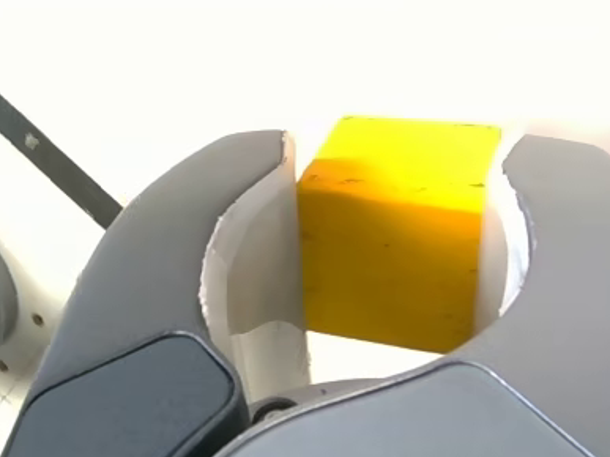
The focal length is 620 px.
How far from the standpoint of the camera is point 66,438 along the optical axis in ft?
0.21

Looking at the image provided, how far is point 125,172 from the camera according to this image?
295mm

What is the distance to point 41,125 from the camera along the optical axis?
0.30m

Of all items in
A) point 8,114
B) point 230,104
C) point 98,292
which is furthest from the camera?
point 8,114

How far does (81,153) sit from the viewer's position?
29.9 centimetres

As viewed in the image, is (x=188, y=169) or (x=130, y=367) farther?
(x=188, y=169)

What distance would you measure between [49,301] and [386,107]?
229 millimetres

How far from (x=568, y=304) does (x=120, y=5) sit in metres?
0.24

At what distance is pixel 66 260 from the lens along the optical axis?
33.4 centimetres

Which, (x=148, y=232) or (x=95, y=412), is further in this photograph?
(x=148, y=232)

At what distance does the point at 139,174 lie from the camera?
0.29m

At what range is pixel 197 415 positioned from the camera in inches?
2.60

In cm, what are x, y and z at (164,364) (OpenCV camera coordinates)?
(-1.6, 1.6, 7.1)

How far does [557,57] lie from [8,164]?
268 mm

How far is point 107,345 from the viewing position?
74 mm

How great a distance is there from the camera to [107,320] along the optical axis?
0.255ft

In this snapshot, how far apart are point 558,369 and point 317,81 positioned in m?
0.20

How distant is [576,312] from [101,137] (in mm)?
263

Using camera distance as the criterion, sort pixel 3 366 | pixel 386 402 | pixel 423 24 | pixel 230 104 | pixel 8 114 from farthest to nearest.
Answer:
1. pixel 3 366
2. pixel 8 114
3. pixel 230 104
4. pixel 423 24
5. pixel 386 402

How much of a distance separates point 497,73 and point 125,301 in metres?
0.18

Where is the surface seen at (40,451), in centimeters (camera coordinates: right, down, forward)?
(-2.8, 2.3, 6.5)

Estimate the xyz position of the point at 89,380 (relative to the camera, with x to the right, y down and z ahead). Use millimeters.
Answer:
(-25, 17, 71)
